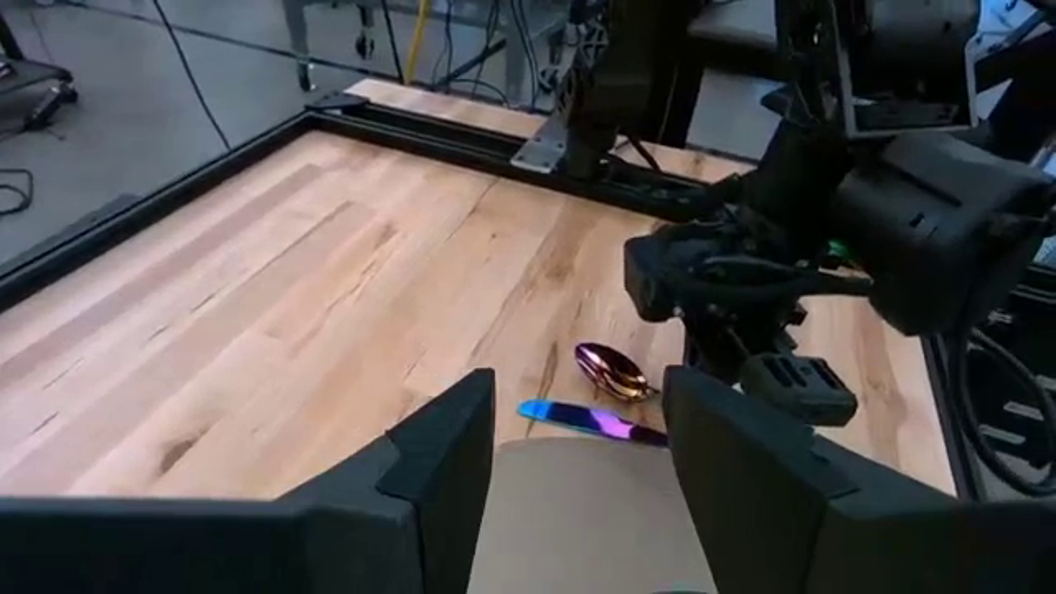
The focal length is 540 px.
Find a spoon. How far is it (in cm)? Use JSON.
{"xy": [614, 373], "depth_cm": 41.6}
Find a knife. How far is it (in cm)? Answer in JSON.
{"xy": [596, 421], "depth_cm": 39.3}
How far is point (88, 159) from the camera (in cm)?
208.0
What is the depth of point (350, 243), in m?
0.528
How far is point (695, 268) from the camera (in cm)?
29.8
